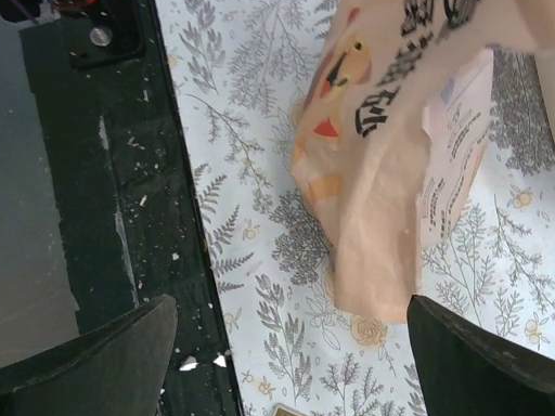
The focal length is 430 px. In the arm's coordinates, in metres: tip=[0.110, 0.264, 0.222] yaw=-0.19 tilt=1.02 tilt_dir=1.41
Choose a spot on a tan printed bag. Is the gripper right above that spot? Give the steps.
Tan printed bag: pixel (387, 158)
Where the gripper would land: (306, 309)
Offset right in the image ≈ 0.040 m
Offset up in the image ≈ 0.065 m
Image right, in the arm's axes = (cos(yaw), sin(yaw)) = (cos(-0.19), sin(-0.19)) = (0.982, -0.189)
Image up, in the arm's axes = (-sin(yaw), cos(yaw)) = (0.189, 0.982)
Move = offset right × image right + offset up × image up = 0.040 × (0.982, -0.189) + 0.065 × (0.189, 0.982) = (0.052, 0.056) m
New position = tip + move = (0.110, 0.264) + (0.052, 0.056) = (0.162, 0.320) m
Length of the move = √(0.052² + 0.056²) = 0.076 m
Lined up (within 0.02 m)? 0.076 ≥ 0.02, so no
